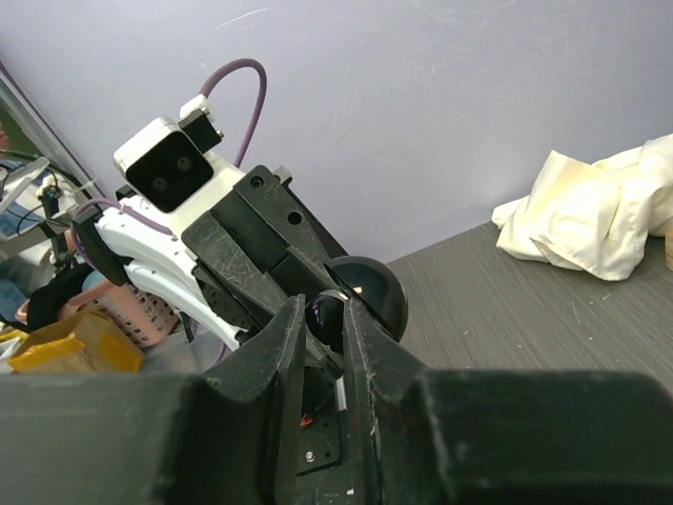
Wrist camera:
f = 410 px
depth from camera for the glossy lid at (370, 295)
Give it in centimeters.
15 centimeters
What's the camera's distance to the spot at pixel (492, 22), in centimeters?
60 centimeters
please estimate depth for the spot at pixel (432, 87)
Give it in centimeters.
65 centimeters
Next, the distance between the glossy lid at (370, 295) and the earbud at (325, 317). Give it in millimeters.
20 millimeters
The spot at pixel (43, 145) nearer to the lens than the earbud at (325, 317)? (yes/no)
no
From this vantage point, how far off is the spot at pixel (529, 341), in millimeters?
479 millimeters
